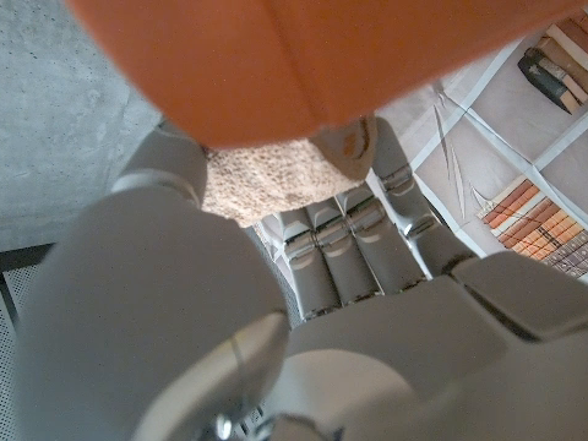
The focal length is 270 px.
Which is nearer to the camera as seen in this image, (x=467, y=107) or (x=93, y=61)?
(x=467, y=107)

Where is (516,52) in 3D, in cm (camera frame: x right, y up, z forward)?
(38.6, 26.9, 43.9)

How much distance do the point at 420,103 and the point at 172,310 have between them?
636 mm

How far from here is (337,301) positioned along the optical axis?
10.8cm

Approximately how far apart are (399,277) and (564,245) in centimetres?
54.9

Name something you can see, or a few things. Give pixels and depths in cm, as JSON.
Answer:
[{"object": "tan wrap", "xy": [275, 178], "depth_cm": 8.9}]

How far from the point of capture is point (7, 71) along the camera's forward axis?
2.486 ft

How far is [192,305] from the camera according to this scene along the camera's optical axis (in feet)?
0.148

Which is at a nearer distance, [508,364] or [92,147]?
[508,364]

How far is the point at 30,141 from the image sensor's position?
2.981ft

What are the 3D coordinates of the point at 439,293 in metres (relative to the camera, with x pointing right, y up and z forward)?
(0.037, -0.017, 0.064)

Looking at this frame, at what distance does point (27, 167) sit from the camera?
3.155 feet

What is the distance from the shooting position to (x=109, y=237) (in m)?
0.051

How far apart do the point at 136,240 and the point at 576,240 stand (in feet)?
2.079

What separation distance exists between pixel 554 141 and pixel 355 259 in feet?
1.786

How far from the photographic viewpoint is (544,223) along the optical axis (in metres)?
0.444

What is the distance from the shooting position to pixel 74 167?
3.434 ft

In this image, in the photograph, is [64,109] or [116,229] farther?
[64,109]
